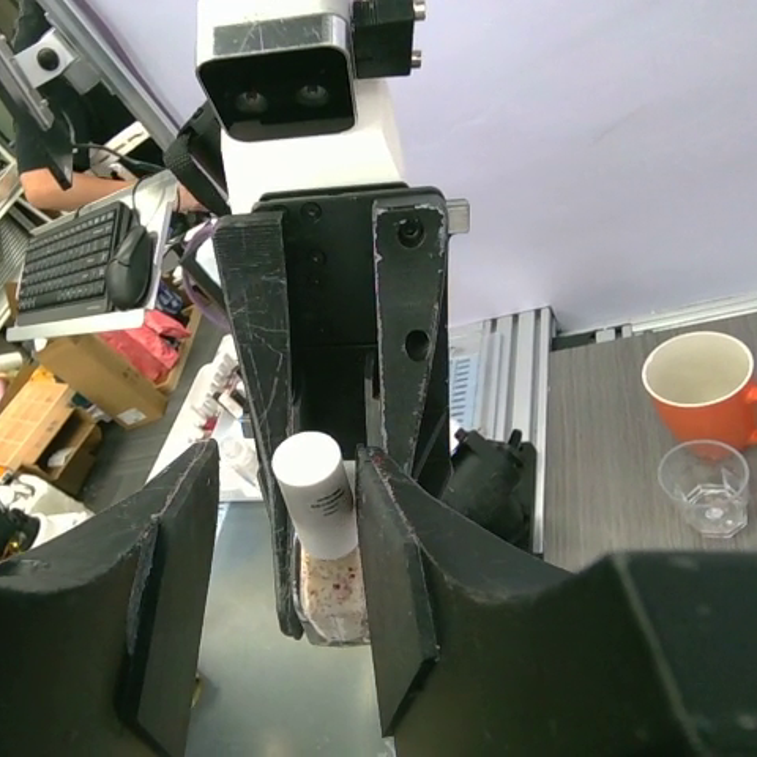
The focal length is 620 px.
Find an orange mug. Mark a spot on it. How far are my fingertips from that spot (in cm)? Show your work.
Where the fingertips would meet: at (284, 452), depth ≈ 14.9 cm
Orange mug: at (701, 385), depth ≈ 54.6 cm
Forward = object depth − fingertip depth = 54.6 − 14.9 = 39.7 cm
Right of the fingertips ≈ 36.4 cm
Down from the fingertips ≈ -1.1 cm
Distance = √(forward² + right² + down²) = √(39.7² + 36.4² + (-1.1)²) = 53.9 cm
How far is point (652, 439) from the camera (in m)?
0.615
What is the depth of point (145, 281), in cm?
71.2
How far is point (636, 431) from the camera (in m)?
0.630
